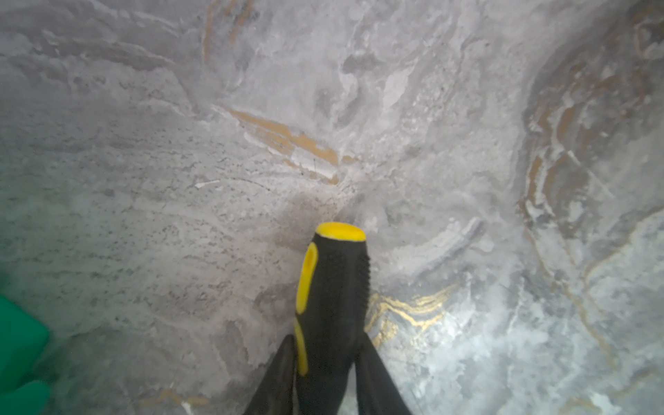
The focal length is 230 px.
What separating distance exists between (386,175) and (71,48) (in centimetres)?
13.6

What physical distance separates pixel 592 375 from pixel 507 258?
0.200 feet

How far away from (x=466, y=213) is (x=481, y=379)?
6.6 centimetres

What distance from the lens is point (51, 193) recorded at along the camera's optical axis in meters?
0.094

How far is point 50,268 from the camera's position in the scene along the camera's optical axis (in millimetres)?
95

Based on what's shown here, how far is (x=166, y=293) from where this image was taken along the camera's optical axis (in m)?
0.096

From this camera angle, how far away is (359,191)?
0.096 metres

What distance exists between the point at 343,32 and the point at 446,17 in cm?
4.3

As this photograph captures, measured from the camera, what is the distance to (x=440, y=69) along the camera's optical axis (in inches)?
3.78

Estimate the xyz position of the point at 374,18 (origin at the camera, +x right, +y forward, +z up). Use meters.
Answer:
(0.020, 0.095, 0.074)

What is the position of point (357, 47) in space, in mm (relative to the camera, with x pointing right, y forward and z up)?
(13, 95, 63)

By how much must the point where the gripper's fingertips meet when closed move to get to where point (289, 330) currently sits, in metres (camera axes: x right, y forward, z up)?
(-0.015, 0.003, 0.005)

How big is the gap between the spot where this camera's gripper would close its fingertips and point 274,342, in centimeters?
2.1

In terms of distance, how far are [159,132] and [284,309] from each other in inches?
3.33

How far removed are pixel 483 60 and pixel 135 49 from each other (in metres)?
0.142

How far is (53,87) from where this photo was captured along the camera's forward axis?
0.307ft

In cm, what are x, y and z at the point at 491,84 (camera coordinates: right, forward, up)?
(6.9, 9.6, 4.9)

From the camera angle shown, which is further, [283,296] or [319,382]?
[283,296]

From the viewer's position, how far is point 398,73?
96 mm

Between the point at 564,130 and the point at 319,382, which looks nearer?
the point at 319,382

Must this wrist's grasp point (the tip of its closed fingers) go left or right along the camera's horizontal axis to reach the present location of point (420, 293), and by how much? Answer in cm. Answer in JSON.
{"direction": "right", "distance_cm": 4.0}

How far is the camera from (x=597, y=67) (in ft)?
0.319

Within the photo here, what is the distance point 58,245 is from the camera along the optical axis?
0.311ft

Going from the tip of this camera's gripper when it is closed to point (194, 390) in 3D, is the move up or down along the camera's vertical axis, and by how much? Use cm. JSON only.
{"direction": "down", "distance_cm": 1.9}
